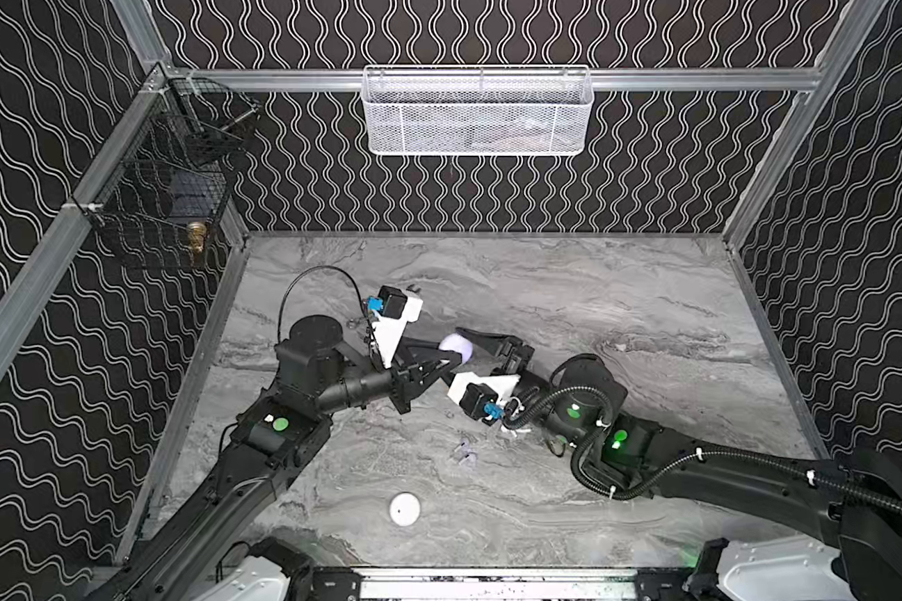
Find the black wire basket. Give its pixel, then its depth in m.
(167, 188), 0.931 m
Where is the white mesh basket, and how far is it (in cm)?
(521, 117), 96.5 cm
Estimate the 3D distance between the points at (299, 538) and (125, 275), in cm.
51.2
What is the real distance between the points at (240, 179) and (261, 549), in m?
0.790
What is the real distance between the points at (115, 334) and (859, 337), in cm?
121.8
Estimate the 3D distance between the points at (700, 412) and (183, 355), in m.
1.004
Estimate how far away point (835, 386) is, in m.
0.923
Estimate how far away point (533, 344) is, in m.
1.046
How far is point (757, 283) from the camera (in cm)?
119.3
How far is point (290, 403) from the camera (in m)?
0.570
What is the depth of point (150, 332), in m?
0.923
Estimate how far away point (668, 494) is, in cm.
55.7
